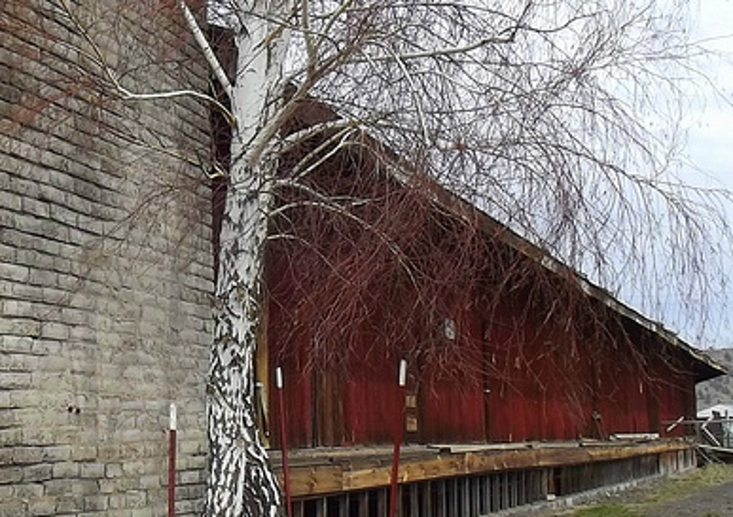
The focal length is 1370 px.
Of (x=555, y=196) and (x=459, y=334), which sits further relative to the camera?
(x=459, y=334)

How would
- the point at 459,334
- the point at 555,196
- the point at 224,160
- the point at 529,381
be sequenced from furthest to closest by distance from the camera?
the point at 529,381 > the point at 224,160 > the point at 459,334 > the point at 555,196

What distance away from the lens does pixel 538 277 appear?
839cm

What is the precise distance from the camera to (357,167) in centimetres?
861

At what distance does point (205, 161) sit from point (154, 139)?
0.63 metres

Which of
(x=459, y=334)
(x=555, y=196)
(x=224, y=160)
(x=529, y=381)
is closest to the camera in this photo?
(x=555, y=196)

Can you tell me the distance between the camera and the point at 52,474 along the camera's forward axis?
25.7ft

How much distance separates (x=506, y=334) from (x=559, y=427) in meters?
6.17

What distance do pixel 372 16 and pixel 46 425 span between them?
119 inches

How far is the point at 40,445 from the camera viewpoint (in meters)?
7.76

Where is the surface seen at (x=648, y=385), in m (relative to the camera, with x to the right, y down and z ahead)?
(5.45, 2.46, 27.51)

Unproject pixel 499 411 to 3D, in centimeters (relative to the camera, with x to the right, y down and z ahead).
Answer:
(175, 204, 1861)

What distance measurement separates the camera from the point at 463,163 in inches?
308

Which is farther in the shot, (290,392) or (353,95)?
(290,392)

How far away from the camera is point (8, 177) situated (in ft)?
25.1

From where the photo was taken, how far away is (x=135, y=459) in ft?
28.8

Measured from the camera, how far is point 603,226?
25.6 ft

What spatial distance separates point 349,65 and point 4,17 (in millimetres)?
2024

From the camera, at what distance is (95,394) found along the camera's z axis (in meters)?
8.39

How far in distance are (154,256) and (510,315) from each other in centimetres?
779

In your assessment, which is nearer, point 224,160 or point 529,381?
point 224,160

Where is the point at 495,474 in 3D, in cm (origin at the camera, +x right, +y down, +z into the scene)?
(163, 277, 1793)

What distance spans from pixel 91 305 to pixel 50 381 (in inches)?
26.9
